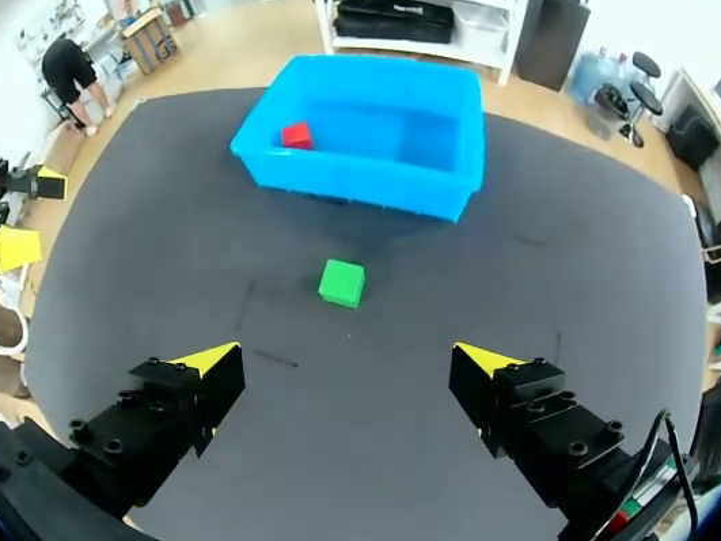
**Question:** Depth reading at the surface at (556, 214)? (Unit: centimeters) Digits only.
**Answer:** 26.3

**Question:** Distance from camera: which is greater, the surface at (319, 271) or the surface at (330, 144)?
**Answer:** surface at (330, 144)

**Question:** How far away from the viewer does the surface at (498, 27) sit? (Unit: centimeters) Digits only.
**Answer:** 99.8

**Question:** From where this photo was taken, how far away is the surface at (338, 148)? (Unit: centimeters) Digits only.
**Answer:** 30.6

**Question:** Where along the depth axis is the surface at (261, 177), counting from the camera? (Unit: centimeters) Digits only.
**Answer:** 27.6

**Question:** What's the depth of the surface at (451, 176) in this frame? (Unit: centimeters) Digits only.
**Answer:** 20.6

**Question:** what is distance between the surface at (556, 214) and the surface at (451, 176)
(Unit: centimeters) Digits only.
**Answer:** 16.0

